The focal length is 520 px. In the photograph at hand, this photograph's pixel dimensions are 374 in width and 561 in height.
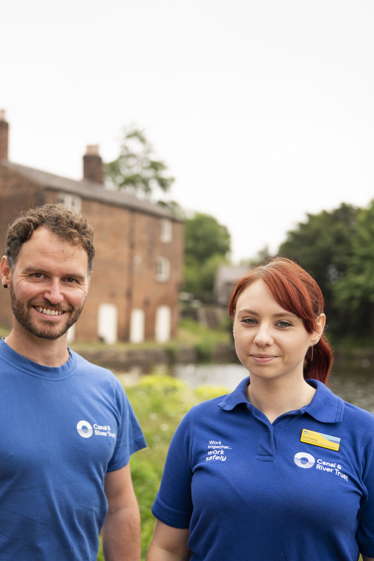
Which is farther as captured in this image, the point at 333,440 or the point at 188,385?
the point at 188,385

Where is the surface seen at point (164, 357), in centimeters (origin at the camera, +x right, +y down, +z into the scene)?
(-140, 489, 3310)

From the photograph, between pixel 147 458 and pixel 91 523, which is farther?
pixel 147 458

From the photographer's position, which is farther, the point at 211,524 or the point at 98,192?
the point at 98,192

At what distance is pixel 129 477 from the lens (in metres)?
2.86

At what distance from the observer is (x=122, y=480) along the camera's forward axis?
2.81 meters

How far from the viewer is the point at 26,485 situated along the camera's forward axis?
2315 millimetres

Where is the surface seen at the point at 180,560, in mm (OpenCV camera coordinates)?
(-29, 1281, 2393)

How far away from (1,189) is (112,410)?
94.6ft

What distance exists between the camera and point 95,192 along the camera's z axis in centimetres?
3206

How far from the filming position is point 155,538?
240 centimetres

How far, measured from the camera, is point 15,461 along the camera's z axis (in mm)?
2295

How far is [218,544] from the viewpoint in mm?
2131

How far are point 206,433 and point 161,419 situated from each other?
762cm

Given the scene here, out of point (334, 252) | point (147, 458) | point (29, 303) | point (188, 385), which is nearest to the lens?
point (29, 303)

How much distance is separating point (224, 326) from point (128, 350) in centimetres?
2026

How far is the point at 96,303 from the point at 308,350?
29570 mm

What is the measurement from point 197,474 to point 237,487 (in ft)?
0.70

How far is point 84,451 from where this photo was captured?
250 centimetres

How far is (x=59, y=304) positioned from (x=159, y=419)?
758cm

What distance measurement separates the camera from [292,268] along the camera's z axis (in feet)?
7.85

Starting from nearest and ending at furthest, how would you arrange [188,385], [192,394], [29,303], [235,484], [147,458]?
[235,484]
[29,303]
[147,458]
[192,394]
[188,385]

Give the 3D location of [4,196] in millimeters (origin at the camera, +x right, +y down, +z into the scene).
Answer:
(-10291, -4703, 29278)
